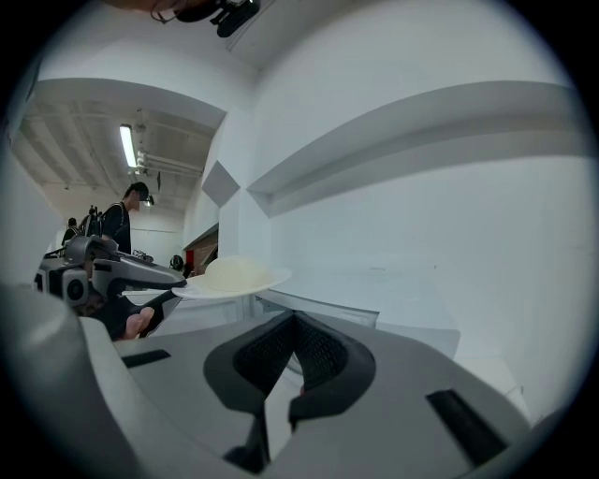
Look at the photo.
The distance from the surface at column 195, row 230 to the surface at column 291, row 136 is 95 in.
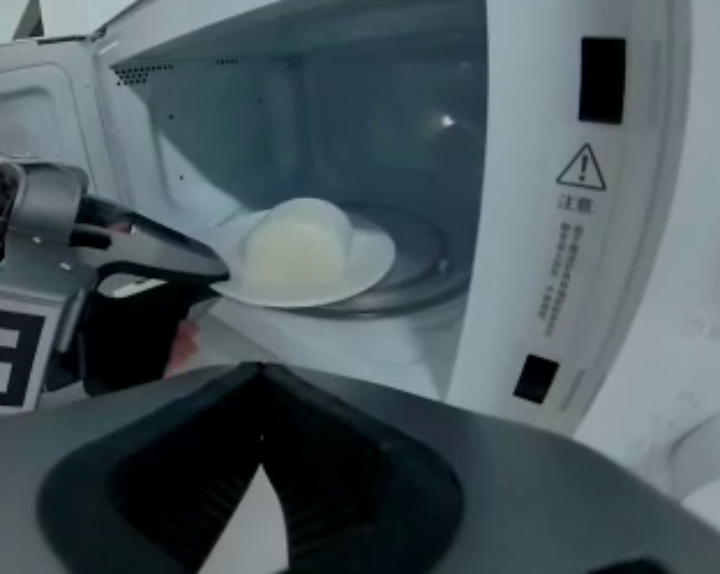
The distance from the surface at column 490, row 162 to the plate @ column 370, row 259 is 6 in.
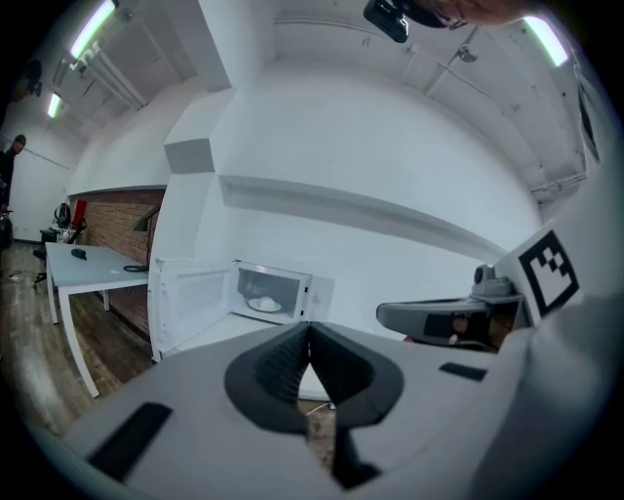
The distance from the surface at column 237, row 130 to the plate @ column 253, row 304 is 43 in.
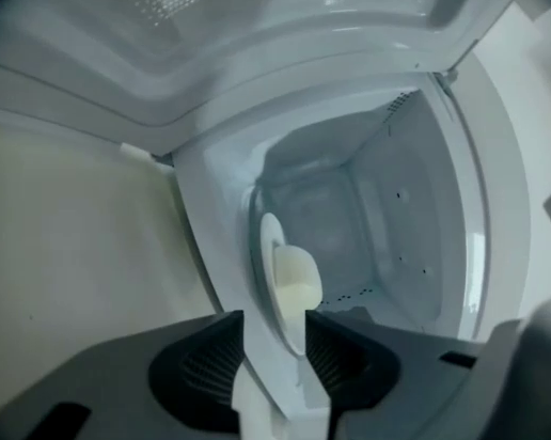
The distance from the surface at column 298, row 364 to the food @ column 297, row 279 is 5 in.
